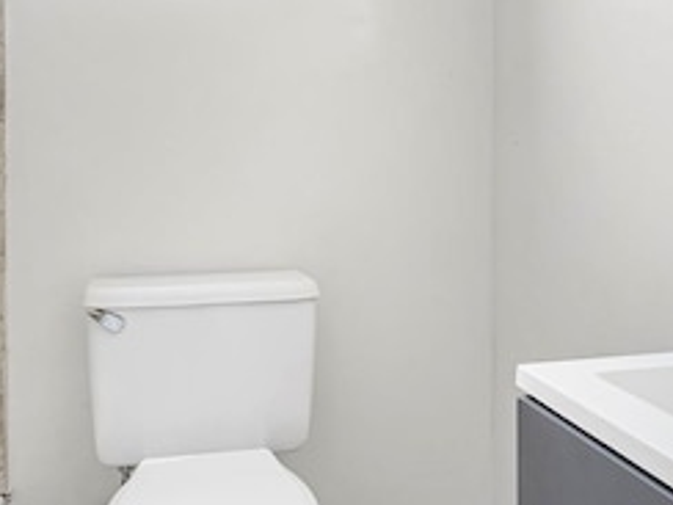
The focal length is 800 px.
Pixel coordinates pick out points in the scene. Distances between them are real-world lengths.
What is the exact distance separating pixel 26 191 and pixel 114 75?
0.31 metres

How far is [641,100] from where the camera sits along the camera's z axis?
1.39 m

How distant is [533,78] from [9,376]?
130 cm

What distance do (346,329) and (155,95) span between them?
0.69 metres

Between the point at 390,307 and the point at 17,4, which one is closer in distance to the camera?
the point at 17,4

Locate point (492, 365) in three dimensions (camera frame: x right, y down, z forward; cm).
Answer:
(38, 26, 201)

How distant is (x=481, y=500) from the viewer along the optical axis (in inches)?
81.3

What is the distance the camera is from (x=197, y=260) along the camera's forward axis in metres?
1.78

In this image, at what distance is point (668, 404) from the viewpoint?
1.00m

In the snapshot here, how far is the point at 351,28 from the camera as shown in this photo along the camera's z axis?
1.81 m

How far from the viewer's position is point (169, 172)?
174 cm

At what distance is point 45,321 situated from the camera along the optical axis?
1.73 m

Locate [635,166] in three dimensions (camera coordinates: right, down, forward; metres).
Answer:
(0.53, -0.16, 1.42)

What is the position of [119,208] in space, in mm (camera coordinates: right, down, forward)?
(-472, -102, 1726)

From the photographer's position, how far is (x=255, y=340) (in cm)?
169

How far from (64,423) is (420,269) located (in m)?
0.87

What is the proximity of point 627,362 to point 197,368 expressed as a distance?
92cm

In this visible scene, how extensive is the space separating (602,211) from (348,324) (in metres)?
0.66

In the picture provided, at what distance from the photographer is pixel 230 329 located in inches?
65.8

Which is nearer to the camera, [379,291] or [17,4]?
[17,4]
